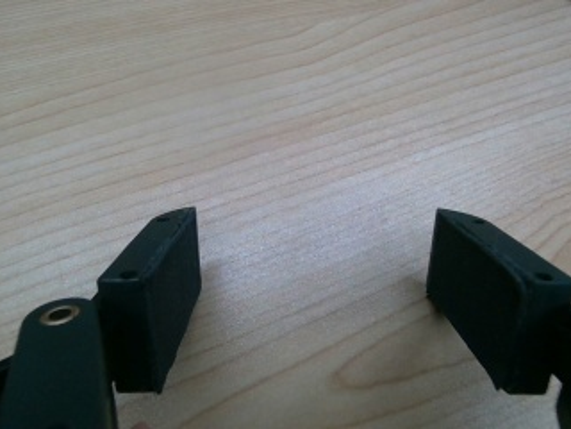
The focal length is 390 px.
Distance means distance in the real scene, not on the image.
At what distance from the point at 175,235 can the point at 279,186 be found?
0.170ft

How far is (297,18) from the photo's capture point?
0.549 feet

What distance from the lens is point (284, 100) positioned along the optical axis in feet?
0.466

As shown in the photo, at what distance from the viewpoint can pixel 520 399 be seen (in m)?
0.091

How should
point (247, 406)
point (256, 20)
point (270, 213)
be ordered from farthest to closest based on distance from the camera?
1. point (256, 20)
2. point (270, 213)
3. point (247, 406)

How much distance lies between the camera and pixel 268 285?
0.350 ft

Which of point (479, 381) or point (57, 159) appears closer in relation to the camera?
point (479, 381)

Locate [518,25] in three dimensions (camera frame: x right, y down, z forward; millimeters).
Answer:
(100, -81, 167)

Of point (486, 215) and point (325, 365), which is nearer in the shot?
point (325, 365)

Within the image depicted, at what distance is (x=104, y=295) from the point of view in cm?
6.2

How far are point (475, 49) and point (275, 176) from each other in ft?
0.339

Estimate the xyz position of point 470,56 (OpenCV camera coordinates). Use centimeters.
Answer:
(7.4, -6.4, 15.7)

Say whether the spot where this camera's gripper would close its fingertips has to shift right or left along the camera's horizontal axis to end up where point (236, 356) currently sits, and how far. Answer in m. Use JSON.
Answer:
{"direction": "left", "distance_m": 0.019}

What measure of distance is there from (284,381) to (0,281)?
83 mm

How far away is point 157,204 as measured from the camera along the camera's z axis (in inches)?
4.68

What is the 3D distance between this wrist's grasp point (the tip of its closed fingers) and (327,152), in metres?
0.033

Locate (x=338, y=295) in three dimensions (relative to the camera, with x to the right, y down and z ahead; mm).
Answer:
(14, 22, 106)

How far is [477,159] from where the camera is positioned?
0.427 feet

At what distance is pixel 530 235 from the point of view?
0.382 feet

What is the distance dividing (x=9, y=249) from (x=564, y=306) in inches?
5.27

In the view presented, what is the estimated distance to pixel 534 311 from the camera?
0.206 ft

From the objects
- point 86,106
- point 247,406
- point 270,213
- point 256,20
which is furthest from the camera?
point 256,20

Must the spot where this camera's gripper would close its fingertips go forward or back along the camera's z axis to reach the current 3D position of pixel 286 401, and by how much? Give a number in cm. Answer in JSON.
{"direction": "back", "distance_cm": 2.1}

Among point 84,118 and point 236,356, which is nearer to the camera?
point 236,356

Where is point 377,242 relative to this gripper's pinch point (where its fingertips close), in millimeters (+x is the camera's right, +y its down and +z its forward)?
(20, 1, 0)

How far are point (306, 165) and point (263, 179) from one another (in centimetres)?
1.5
